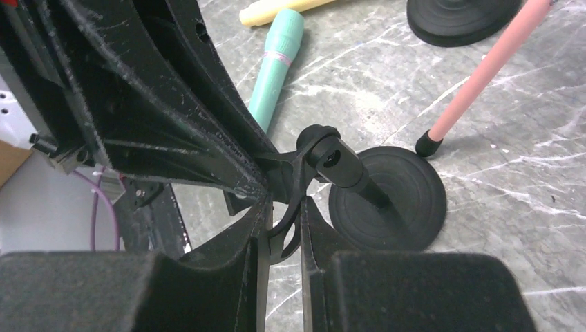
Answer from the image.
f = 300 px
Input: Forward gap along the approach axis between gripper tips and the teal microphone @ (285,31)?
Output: 289 mm
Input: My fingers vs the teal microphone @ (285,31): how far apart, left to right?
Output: 11 mm left
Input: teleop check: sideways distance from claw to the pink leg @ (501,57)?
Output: 140 mm right
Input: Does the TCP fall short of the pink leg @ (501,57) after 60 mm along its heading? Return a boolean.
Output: true
